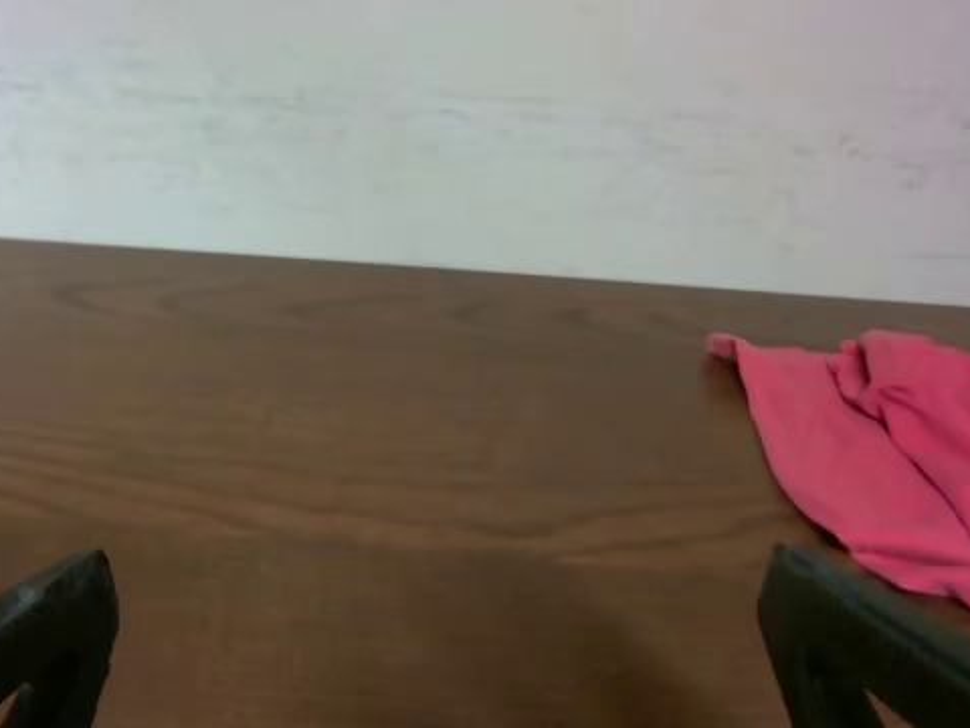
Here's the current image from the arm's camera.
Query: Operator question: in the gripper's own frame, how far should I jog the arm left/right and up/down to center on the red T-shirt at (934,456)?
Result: 12.0 inches right and 5.8 inches down
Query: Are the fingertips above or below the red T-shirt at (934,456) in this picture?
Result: below
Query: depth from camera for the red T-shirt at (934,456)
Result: ~15.6 inches
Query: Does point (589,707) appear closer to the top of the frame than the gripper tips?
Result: no
